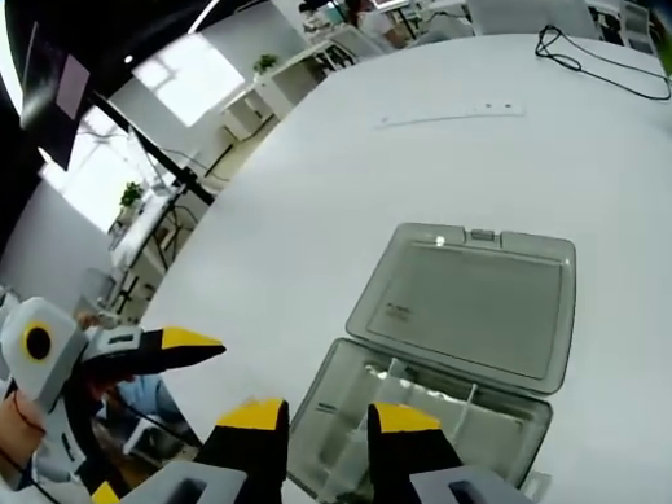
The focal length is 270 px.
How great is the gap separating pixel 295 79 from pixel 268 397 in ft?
13.40

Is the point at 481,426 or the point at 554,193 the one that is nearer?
the point at 481,426

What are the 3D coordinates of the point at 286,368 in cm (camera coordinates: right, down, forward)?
(-5.0, 11.9, 26.0)

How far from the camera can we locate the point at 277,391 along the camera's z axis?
0.809ft

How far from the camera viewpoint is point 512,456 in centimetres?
11.4

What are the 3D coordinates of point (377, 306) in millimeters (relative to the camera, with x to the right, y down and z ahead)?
(33, 43, 216)

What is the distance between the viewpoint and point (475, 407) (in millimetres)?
151

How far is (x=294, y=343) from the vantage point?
0.27m

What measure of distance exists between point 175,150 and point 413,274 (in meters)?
4.99

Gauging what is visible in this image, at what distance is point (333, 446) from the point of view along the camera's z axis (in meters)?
0.18

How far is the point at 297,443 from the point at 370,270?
18.0 cm

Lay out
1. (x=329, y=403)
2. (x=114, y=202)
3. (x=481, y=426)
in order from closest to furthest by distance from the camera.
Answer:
(x=481, y=426), (x=329, y=403), (x=114, y=202)

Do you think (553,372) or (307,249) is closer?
(553,372)

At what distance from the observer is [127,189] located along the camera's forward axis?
2.43 metres

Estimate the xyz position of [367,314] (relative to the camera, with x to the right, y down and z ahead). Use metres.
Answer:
(0.025, 0.049, 0.212)

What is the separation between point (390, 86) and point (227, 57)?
5430mm

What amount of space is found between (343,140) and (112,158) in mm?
4706

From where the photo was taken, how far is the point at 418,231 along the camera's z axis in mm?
237

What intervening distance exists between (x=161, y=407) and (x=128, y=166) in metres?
4.32

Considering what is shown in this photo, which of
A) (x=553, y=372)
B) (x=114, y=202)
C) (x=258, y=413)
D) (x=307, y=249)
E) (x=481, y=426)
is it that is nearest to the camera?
(x=258, y=413)

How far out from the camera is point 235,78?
430.1 cm

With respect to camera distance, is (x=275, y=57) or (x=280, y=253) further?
(x=275, y=57)

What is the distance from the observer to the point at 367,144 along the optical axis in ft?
1.46
